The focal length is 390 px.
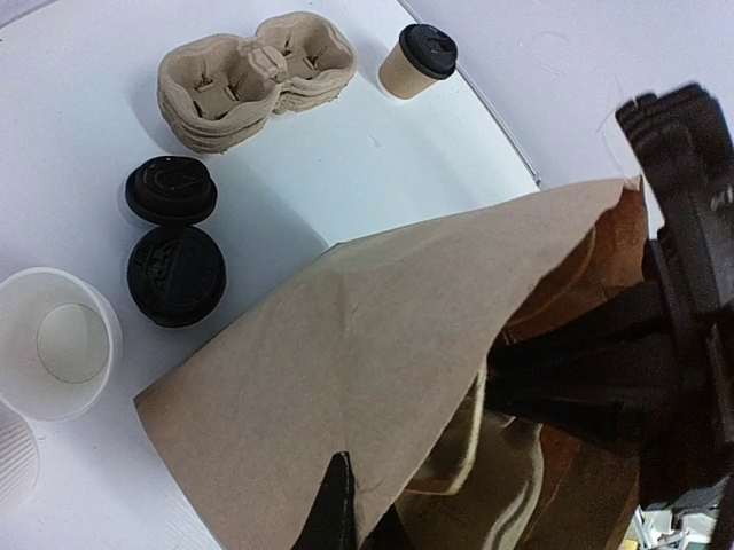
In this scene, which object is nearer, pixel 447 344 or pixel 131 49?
pixel 447 344

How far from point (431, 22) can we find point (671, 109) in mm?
714

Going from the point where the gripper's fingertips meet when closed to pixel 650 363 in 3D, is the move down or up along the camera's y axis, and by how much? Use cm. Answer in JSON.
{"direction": "up", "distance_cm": 2.2}

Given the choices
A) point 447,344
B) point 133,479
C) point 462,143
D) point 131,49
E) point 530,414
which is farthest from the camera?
point 462,143

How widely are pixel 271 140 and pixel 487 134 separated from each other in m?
0.392

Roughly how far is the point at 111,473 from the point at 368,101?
53.4 centimetres

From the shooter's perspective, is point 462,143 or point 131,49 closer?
point 131,49

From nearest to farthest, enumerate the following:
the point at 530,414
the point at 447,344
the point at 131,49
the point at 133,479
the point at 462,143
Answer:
the point at 447,344 < the point at 530,414 < the point at 133,479 < the point at 131,49 < the point at 462,143

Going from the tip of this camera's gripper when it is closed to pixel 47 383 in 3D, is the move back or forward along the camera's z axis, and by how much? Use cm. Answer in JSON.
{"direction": "forward", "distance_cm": 11.3}

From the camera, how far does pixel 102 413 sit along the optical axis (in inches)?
11.14

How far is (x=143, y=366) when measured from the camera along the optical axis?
0.312 meters

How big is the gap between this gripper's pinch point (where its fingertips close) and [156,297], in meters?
0.265

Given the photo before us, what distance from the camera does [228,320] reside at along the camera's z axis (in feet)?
1.184

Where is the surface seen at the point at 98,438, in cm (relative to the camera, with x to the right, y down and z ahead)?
(-23.3, 15.3, 27.5)

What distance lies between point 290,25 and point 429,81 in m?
0.198

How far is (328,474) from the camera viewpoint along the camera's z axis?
0.261 feet

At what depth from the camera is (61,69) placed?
308 millimetres

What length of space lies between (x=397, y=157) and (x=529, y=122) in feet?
1.081

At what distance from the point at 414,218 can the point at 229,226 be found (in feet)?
0.774

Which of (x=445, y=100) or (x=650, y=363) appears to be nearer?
(x=650, y=363)

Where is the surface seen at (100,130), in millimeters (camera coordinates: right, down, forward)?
(-264, -143, 326)

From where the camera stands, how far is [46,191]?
0.952 feet

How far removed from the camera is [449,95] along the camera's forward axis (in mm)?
594

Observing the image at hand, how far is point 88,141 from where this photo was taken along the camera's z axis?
12.54 inches

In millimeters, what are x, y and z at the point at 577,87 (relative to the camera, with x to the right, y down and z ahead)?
(378, -309, 544)

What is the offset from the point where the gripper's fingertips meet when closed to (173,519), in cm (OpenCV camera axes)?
(-17.3, 18.6, 19.6)

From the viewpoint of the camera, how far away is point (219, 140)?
0.326 m
